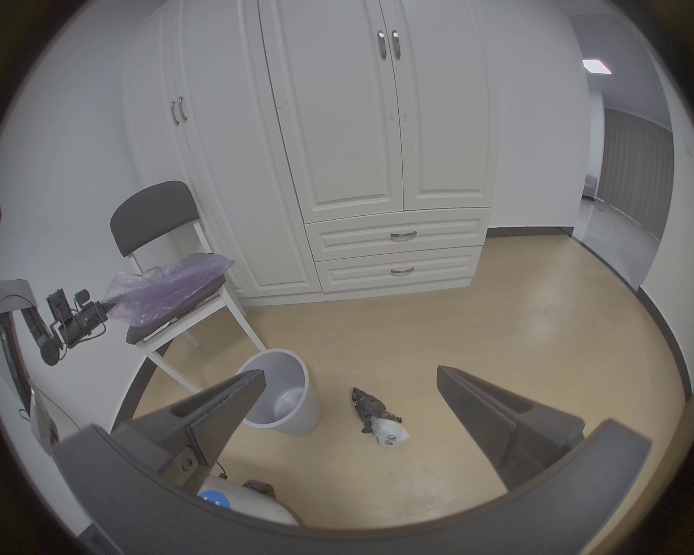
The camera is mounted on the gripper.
1. Say which is more distant from the camera: the spot at pixel [493, 225] or the spot at pixel [209, 361].
The spot at pixel [493, 225].
2. distance from camera to the spot at pixel [304, 417]? No need to be exact.
~0.42 m.
3. How much distance separates the camera from the spot at pixel [304, 337]? No need to be exact.
~0.84 m.
4. I need to know which is nearer the camera, the spot at pixel [225, 148] or the spot at pixel [346, 284].
The spot at pixel [225, 148].
5. Depth estimate for the spot at pixel [495, 248], please. No need to be exact.
~1.19 m.
